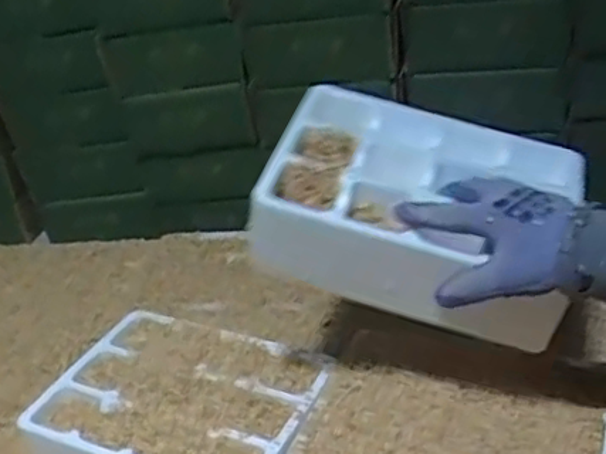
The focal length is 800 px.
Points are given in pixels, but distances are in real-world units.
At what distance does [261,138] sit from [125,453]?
0.587 metres

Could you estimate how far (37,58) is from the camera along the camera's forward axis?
1.187 meters

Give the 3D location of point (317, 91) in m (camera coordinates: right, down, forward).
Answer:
(0.013, -0.121, 0.718)

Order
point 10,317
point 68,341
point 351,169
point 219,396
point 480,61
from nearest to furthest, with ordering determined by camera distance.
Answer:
point 351,169 < point 219,396 < point 68,341 < point 10,317 < point 480,61

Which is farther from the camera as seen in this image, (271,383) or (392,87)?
(392,87)

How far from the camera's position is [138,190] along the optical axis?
1.276 m

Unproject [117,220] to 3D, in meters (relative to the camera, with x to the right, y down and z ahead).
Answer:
(-0.310, -0.011, 1.331)

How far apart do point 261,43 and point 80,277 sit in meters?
0.417

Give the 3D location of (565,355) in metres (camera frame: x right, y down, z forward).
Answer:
(0.275, 0.135, 0.849)

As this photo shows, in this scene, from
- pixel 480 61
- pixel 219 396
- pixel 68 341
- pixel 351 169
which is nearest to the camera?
pixel 351 169

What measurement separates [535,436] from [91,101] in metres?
0.830

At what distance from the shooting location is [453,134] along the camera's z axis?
0.712 m

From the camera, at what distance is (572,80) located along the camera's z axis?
1055mm

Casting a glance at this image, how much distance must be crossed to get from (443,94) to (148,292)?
1.596 ft

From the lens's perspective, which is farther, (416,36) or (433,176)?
(416,36)

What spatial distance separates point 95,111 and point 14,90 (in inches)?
5.83

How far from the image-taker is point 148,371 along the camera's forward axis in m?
0.762

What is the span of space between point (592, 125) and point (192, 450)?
69.0 cm

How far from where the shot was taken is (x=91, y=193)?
4.296 ft

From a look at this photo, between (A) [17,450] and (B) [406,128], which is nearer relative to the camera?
(B) [406,128]

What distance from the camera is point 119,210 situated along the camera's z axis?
1.315 meters

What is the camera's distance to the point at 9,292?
1.133 meters

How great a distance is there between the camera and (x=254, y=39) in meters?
1.103
